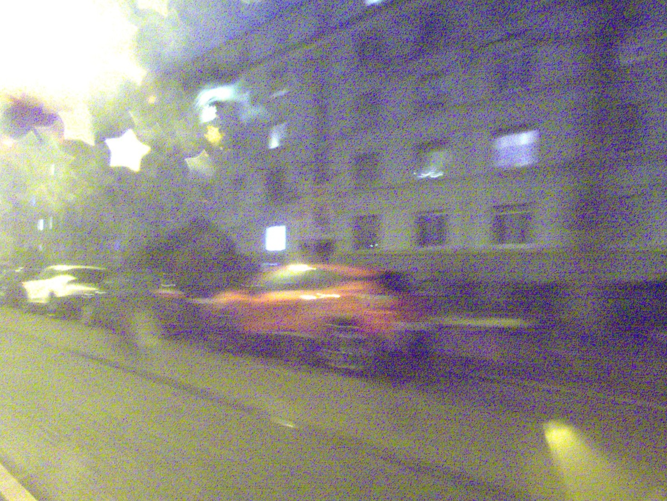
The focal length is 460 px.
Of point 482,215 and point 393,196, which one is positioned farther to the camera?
point 393,196

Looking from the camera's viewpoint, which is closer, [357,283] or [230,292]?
[357,283]

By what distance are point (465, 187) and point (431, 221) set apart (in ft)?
6.99

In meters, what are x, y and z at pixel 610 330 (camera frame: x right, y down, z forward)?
(5.18, 1.44, 8.48)

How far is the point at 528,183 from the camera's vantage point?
17348 mm

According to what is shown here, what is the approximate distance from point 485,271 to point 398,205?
5.06 meters

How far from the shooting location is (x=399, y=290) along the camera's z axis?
6.63 metres

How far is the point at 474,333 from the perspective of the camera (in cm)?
1064

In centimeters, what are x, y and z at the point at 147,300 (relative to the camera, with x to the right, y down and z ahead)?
(-389, 101, 960)

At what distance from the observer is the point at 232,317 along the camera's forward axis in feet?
26.2

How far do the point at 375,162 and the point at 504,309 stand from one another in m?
13.0

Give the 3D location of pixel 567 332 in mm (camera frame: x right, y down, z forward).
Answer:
(4492, 1520, 8716)

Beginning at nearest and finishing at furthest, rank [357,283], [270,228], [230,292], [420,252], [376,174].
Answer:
[357,283] < [230,292] < [420,252] < [376,174] < [270,228]

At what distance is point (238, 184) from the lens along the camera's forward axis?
29.6 metres

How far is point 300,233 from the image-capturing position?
25560 millimetres

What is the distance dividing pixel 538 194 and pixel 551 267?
2682mm

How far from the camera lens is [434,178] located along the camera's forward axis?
20.1 m

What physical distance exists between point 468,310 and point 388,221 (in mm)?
10822

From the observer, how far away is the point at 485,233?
18399mm

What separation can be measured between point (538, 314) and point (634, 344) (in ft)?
7.03

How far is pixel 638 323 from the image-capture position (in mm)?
8898

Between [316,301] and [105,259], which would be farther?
[105,259]

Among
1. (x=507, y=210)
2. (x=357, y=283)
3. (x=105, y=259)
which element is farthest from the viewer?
(x=105, y=259)
